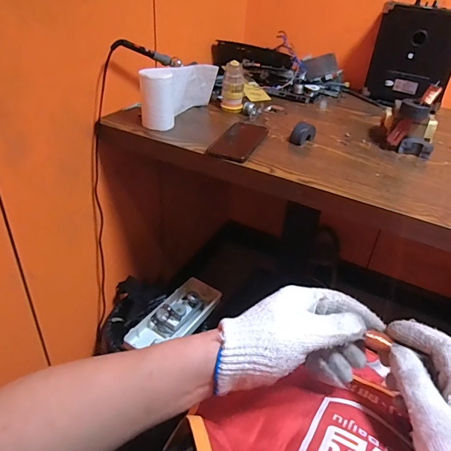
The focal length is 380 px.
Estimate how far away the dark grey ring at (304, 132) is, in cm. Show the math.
Edges: (290, 134), (315, 133)
Actual span across the line of sight ~ 5.1 cm
Span in pixels = sqrt((315 - 290)**2 + (134 - 133)**2) = 25 px
Distance from the camera = focal length * actual span / span in pixels = 380 * 5.1 / 25 = 77.5 cm
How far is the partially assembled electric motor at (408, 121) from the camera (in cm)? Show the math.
Edges: (428, 86), (428, 158)
Actual span across the line of sight ~ 14.3 cm
Span in pixels = 158 - 86 = 72 px
Distance from the camera = focal length * actual span / span in pixels = 380 * 14.3 / 72 = 75.5 cm
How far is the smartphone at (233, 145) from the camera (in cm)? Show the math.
Edges: (205, 152), (268, 130)
Actual span across the line of sight ~ 12.9 cm
Span in pixels = sqrt((268 - 205)**2 + (152 - 130)**2) = 67 px
Distance from the camera = focal length * actual span / span in pixels = 380 * 12.9 / 67 = 73.2 cm
